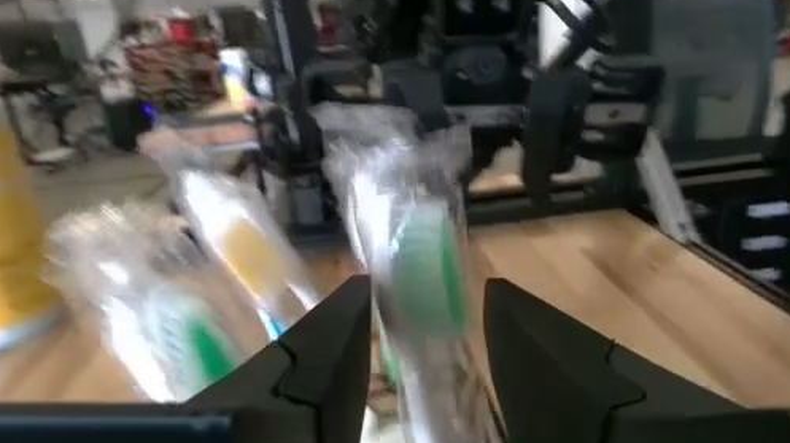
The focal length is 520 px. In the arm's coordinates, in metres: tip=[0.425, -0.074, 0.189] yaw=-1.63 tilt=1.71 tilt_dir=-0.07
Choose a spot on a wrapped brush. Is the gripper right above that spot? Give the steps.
Wrapped brush: at (412, 253)
Spot straight below the gripper: (439, 435)
Error right in the image ≈ -0.003 m
Error up in the image ≈ 0.010 m
Image right, in the arm's axes = (cos(yaw), sin(yaw)) = (cos(-1.63), sin(-1.63)) = (-0.059, -0.998)
Image up, in the arm's axes = (-sin(yaw), cos(yaw)) = (0.998, -0.059)
Move = error right * image right + error up * image up = -0.003 * (-0.059, -0.998) + 0.010 * (0.998, -0.059) = (0.010, 0.002) m
Goal = tip + move = (0.425, -0.074) + (0.010, 0.002) = (0.435, -0.072) m
Length of the move = sqrt(0.010^2 + 0.002^2) = 0.010 m
Lined up (within 0.02 m)? 0.010 < 0.02, so yes
